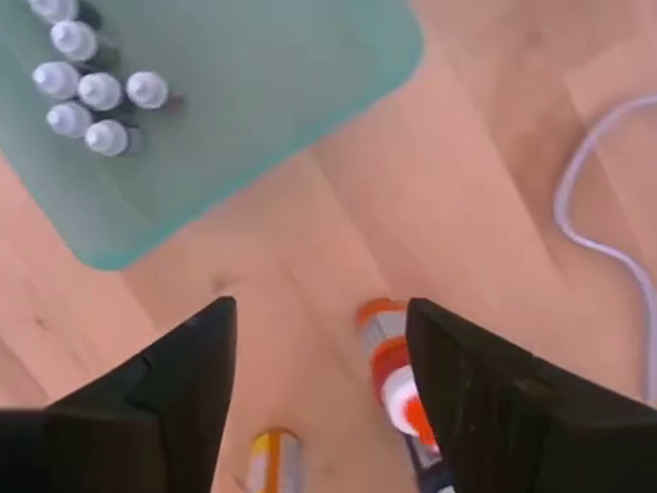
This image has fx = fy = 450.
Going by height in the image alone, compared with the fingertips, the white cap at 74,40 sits higher.
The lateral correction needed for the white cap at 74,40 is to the left.
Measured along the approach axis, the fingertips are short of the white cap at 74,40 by 0.143 m.
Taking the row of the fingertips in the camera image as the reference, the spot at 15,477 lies below it.
